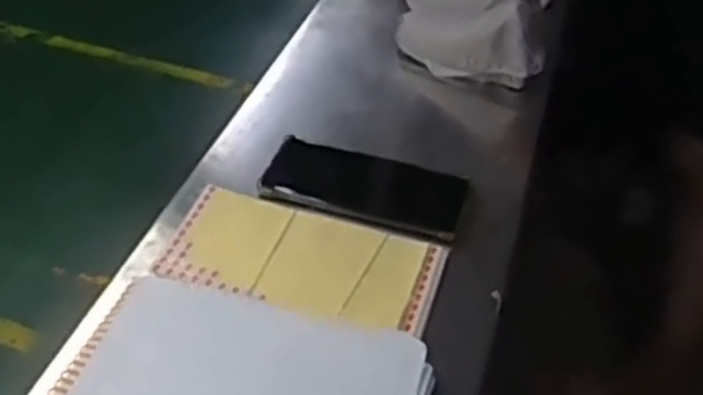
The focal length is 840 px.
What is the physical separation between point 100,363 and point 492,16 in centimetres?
49.2

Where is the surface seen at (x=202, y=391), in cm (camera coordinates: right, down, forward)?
(-9.2, 12.0, 52.4)

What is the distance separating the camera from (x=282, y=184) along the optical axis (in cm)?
69.1

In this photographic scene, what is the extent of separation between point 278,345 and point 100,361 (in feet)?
0.361

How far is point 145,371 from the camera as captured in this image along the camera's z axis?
1.736 feet

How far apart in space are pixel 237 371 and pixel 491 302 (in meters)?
0.186

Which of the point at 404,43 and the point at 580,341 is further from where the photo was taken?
the point at 580,341

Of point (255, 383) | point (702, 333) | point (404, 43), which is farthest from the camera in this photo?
point (702, 333)

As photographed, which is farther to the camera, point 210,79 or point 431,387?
point 210,79

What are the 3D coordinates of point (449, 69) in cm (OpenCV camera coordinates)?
(9.6, -12.6, 82.6)

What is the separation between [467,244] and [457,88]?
257 millimetres

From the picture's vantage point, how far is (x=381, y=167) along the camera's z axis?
0.692 m

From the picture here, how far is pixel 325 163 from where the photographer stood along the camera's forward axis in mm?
702

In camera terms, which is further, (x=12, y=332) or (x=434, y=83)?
(x=434, y=83)

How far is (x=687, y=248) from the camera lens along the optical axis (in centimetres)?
150.6

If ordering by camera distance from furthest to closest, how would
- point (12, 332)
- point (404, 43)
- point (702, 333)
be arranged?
point (702, 333) > point (404, 43) > point (12, 332)

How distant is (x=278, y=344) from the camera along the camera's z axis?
0.542 metres

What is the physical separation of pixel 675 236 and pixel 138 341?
1.207 m

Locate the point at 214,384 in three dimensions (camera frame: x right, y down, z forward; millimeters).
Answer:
(-84, 116, 526)

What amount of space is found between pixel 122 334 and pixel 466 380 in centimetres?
22.3

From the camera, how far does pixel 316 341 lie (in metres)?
0.543

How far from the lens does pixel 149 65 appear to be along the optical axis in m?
0.849

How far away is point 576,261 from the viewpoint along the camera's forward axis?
163.4 cm
